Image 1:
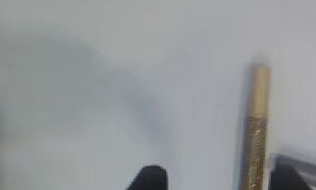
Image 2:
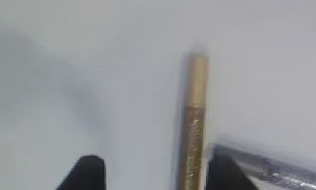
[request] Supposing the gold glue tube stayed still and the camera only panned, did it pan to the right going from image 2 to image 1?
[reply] no
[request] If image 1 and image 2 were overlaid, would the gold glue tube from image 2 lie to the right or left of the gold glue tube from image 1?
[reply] left
